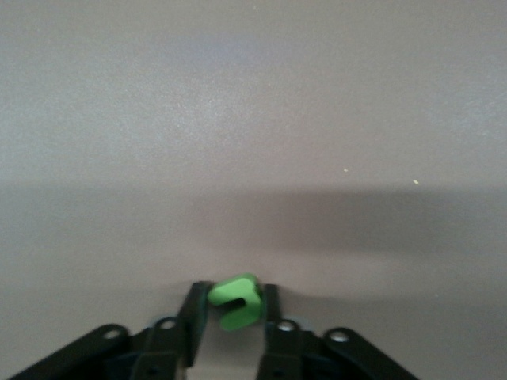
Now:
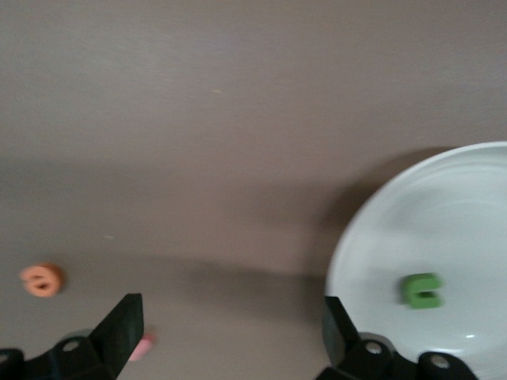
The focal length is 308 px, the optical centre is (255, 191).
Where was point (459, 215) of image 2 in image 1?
out of view
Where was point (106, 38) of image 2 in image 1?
[266, 120]
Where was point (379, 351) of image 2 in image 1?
on the gripper
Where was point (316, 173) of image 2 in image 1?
out of view
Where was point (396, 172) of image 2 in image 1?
out of view
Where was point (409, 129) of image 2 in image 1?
out of view
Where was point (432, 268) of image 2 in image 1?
out of view
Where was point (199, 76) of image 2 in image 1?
[400, 164]
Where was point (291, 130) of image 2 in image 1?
out of view
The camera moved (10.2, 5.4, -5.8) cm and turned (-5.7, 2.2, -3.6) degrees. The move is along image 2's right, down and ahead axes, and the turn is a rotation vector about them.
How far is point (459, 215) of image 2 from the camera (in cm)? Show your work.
Match in image 1: out of view, so can't triangulate
Depth ≈ 20.5 cm
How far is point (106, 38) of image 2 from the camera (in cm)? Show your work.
Match in image 1: (266, 120)
Lens distortion: small
Corrected for the turn = (266, 120) rotated by (5.7, -2.2, 3.6) degrees = (260, 87)
Disparity in x = 260 - 106 = 154 px
Pixels from centre = 260 - 255 = 5 px
Depth = (focal length × move right - pixels from centre × move ahead) / disparity = (308 × 10.2 - 5 × (-5.8)) / 154 = (3141.6 - (-29)) / 154 = 3170.6 / 154 = 20.6 cm
